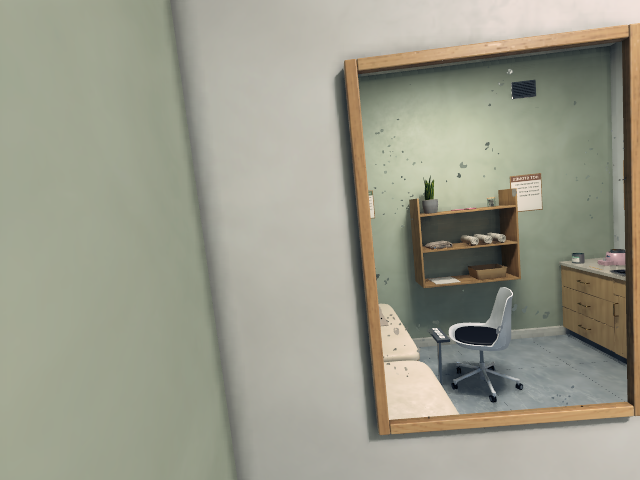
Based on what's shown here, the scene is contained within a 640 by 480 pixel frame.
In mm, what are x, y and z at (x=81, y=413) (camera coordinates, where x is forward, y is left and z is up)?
(294, 222, -162)

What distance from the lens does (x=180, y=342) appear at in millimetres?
485

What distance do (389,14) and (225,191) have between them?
1.426ft

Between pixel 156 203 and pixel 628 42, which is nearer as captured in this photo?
pixel 156 203

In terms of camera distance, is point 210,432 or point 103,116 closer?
point 103,116

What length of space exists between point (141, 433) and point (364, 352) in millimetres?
389

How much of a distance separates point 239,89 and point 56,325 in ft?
1.552

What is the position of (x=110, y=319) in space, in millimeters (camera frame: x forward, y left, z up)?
(343, 228, -86)

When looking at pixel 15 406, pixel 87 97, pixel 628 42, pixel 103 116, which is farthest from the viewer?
pixel 628 42

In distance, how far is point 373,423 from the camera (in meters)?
0.636

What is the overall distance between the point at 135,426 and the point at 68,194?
268 millimetres

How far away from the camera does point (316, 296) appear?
61.5 cm

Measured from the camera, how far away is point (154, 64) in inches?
19.36

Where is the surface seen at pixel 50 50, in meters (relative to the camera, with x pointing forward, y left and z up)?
(0.301, 0.257, 0.181)

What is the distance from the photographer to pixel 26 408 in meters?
0.244

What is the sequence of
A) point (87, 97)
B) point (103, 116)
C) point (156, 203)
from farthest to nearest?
point (156, 203)
point (103, 116)
point (87, 97)

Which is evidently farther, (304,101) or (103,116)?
(304,101)

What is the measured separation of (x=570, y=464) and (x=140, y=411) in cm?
79.7

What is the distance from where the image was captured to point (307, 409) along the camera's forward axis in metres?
0.638

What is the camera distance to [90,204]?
1.086ft

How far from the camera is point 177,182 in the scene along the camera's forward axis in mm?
528

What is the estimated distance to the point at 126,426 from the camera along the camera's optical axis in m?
0.351

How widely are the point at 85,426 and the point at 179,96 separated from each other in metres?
0.513
